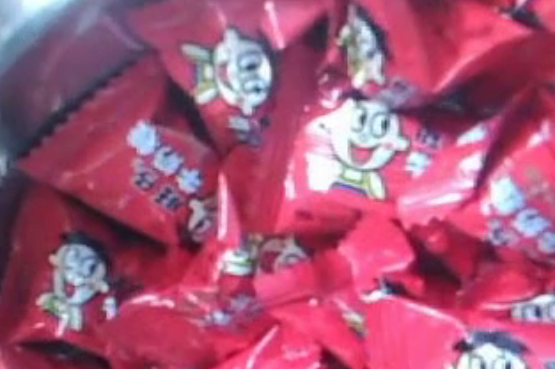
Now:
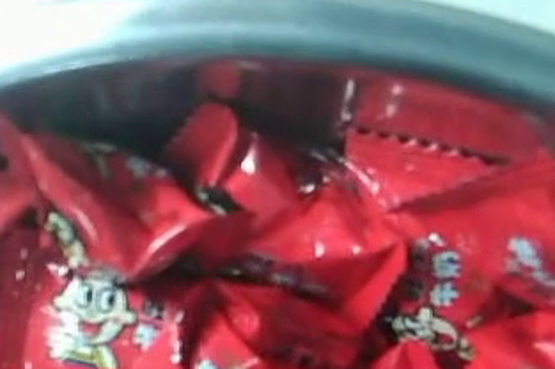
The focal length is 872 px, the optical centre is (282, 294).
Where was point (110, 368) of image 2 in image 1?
[379, 194]
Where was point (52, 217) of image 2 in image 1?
[348, 29]
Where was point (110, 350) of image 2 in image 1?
[379, 177]
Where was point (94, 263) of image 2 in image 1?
[390, 79]
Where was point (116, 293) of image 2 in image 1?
[390, 118]
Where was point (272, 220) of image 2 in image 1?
out of view
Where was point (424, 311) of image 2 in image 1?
out of view
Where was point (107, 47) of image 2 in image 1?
out of view
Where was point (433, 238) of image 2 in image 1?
out of view
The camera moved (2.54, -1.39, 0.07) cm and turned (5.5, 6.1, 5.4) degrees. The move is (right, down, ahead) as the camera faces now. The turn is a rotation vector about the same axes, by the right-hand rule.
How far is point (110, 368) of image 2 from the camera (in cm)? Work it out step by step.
In image 1: (379, 194)
Lens distortion: small
Corrected for the turn = (379, 194) rotated by (-5.5, -6.1, -5.4) degrees = (280, 274)
Disparity in x = 280 − 110 = 170 px
Pixels from centre = 280 − 282 = -2 px
Depth = (focal length × move right − pixels from centre × move ahead) ÷ disparity = (872 × 2.54 − (-2) × 0.07) ÷ 170 = (2214.88 − (-0.14)) ÷ 170 = 2215.02 ÷ 170 = 13.0 cm
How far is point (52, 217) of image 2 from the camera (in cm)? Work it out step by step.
In image 1: (348, 29)
Lens distortion: small
Corrected for the turn = (348, 29) rotated by (-5.5, -6.1, -5.4) degrees = (234, 118)
Disparity in x = 234 − 52 = 182 px
Pixels from centre = 234 − 282 = -48 px
Depth = (focal length × move right − pixels from centre × move ahead) ÷ disparity = (872 × 2.54 − (-48) × 0.07) ÷ 182 = (2214.88 − (-3.36)) ÷ 182 = 2218.24 ÷ 182 = 12.2 cm
